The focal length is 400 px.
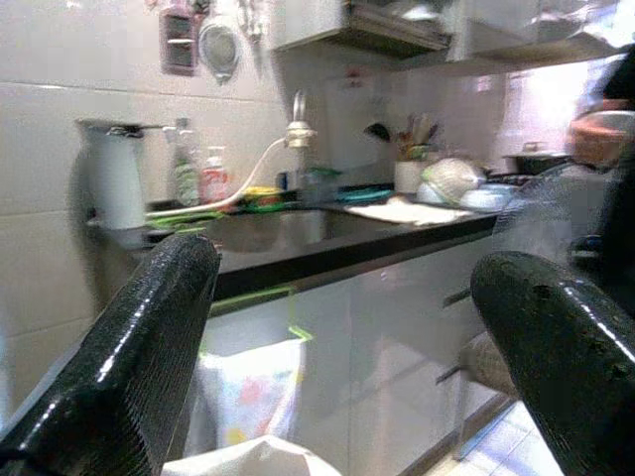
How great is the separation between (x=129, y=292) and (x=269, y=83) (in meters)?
1.117

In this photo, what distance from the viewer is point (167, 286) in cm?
7.3

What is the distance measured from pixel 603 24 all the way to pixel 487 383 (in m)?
1.256

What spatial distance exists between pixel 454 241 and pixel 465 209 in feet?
0.712

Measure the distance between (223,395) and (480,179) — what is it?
0.971 metres

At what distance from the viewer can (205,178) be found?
970mm

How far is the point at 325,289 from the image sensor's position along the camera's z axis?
0.745 metres

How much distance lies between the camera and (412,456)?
100.9cm

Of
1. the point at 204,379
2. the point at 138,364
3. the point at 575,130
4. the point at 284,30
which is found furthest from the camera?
the point at 284,30

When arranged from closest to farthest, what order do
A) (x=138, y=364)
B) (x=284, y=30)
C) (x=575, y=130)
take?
(x=138, y=364) → (x=575, y=130) → (x=284, y=30)

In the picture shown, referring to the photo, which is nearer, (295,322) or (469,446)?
(295,322)

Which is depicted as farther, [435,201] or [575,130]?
[435,201]

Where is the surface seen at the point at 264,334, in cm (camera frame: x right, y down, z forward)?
(-8.4, 17.1, 66.8)

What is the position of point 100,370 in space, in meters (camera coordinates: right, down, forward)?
(-0.031, 0.020, 0.057)

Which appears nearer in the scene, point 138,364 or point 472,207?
point 138,364

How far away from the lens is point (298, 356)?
654mm

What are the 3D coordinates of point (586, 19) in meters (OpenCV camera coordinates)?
(0.880, -0.687, 1.290)

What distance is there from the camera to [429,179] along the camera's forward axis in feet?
4.036

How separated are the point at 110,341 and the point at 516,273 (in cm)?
7.8

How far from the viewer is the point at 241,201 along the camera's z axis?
41.15 inches

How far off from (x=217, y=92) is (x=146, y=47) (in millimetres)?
187

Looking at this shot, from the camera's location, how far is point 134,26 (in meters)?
0.893

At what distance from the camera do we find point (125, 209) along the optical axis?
34.25 inches
